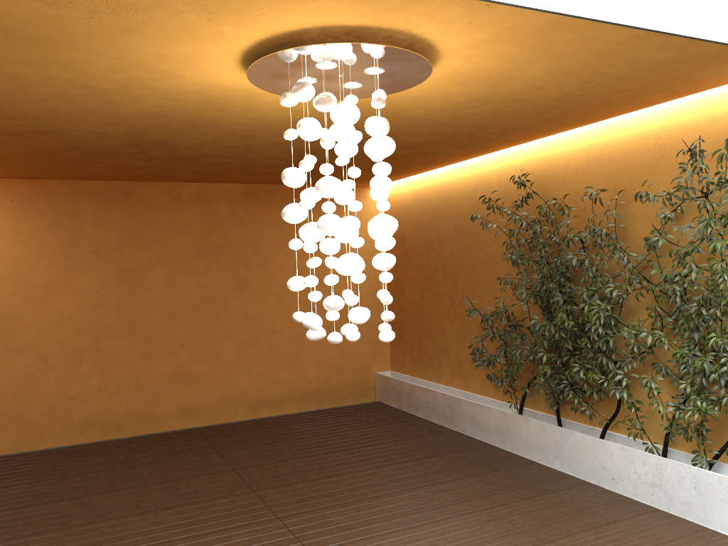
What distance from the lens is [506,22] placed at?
295 centimetres

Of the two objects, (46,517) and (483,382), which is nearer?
(46,517)

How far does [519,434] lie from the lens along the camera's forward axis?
6062mm

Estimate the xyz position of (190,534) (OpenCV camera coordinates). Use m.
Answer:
(-1.25, 1.88, 4.52)

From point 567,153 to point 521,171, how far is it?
639mm

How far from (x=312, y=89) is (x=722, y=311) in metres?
3.25

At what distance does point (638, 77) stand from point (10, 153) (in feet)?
16.7

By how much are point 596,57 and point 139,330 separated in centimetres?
590

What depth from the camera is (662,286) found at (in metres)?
4.84

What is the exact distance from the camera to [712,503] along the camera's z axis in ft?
14.0

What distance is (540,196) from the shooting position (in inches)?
237

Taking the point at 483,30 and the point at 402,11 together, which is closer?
the point at 402,11

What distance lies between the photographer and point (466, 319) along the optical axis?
23.7 ft

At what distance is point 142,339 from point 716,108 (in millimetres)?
6249

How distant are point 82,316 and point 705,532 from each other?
6.37 meters

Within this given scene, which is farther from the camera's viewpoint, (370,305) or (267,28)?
(370,305)

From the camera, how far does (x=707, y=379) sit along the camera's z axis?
4229mm

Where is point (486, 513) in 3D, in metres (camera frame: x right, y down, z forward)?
(0.91, 1.79, 4.70)

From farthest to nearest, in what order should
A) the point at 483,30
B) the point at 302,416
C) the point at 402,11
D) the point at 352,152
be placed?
the point at 302,416 > the point at 352,152 > the point at 483,30 > the point at 402,11

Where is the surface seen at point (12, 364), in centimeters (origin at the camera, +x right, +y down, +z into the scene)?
(-384, 100, 688)

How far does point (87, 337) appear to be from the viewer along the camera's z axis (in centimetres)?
721

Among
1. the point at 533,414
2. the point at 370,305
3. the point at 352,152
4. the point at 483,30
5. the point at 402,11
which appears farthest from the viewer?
the point at 370,305

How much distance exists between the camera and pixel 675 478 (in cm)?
452
